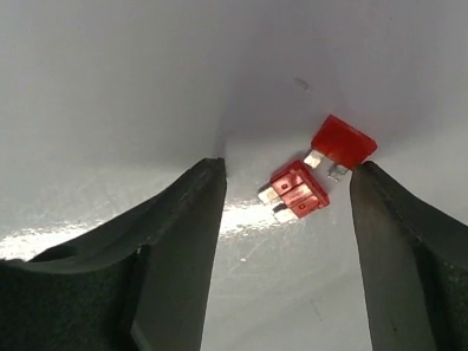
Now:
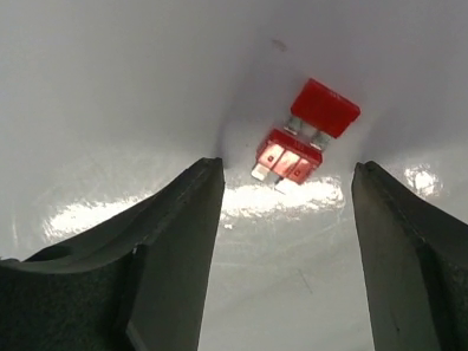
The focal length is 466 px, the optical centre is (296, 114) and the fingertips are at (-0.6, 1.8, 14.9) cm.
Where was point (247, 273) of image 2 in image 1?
[260, 304]
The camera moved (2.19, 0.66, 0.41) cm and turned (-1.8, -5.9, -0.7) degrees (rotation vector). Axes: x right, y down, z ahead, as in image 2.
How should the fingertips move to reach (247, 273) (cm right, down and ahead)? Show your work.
Same point in image 1: (260, 304)
Lens distortion: small
Without the rotation = (260, 304) rotated by (1.8, 5.9, 0.7) degrees = (306, 286)
Disparity in x = 306 - 247 = 59 px
Pixels from centre = 306 - 296 = 10 px
Depth = (focal length * move right - pixels from centre * move ahead) / disparity = (466 * 2.19 - 10 * 0.41) / 59 = (1020.54 - 4.1) / 59 = 1016.44 / 59 = 17.2 cm
Right of the camera = (x - centre x) * depth / focal length = (247 - 296) * 17.2 / 466 = -1.8 cm
Down from the camera = (y - centre y) * depth / focal length = (273 - 114) * 17.2 / 466 = 5.9 cm
Offset = (right, down, depth) - fingertips = (-1.8, 5.9, 17.2) - (-0.6, 1.8, 14.9) = (-1.2, 4.1, 2.3) cm
Between the fingers? no
